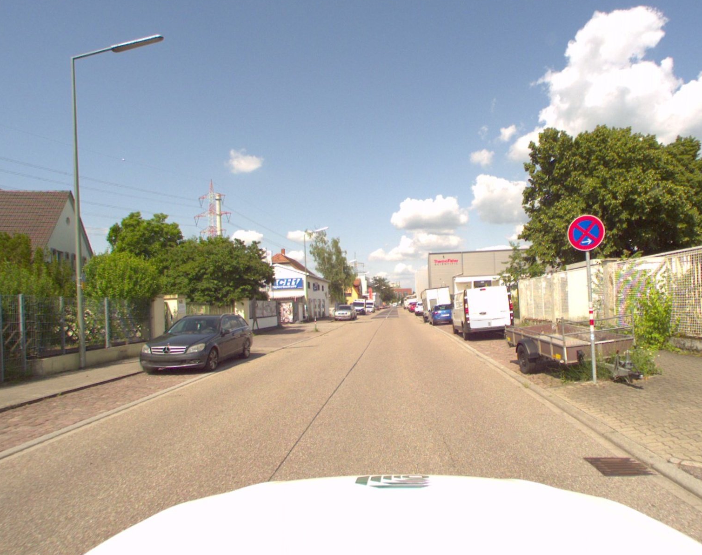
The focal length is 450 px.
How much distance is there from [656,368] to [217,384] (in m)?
8.47

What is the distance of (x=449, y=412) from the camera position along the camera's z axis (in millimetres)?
6104

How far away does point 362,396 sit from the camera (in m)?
7.36

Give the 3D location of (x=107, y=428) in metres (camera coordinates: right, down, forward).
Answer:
(-3.34, 2.08, 6.44)

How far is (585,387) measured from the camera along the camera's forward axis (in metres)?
6.78

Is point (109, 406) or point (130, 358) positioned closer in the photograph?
point (109, 406)

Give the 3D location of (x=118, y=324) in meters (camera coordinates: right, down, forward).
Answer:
(-7.93, 1.66, 16.19)

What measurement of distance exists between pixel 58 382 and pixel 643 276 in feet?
47.2

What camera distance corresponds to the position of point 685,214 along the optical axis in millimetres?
23493

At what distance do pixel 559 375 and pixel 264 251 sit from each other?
23.2m

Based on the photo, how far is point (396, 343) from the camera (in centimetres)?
1704

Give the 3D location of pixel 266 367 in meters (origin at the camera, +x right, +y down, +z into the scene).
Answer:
(-2.20, 2.37, 12.05)

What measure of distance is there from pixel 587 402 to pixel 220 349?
30.7 feet

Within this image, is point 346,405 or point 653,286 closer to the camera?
point 346,405

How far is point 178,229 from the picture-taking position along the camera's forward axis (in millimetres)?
31037

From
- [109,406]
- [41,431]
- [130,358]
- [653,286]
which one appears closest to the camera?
[41,431]

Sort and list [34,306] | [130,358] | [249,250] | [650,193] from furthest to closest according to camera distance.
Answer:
1. [249,250]
2. [650,193]
3. [130,358]
4. [34,306]

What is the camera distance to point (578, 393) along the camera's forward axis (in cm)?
679

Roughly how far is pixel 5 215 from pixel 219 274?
15047 millimetres

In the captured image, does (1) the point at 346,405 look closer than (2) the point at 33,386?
Yes

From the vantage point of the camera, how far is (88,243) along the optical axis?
35.0 metres

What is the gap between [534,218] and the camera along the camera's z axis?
2920 centimetres

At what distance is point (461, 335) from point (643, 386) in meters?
12.8
